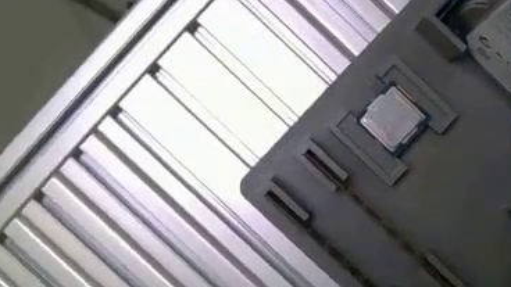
**Question:** In the real world, how wide is the small square silver processor?
**Answer:** 0.035 metres

**Question:** Depth reading at the small square silver processor?
**Answer:** 0.354 metres

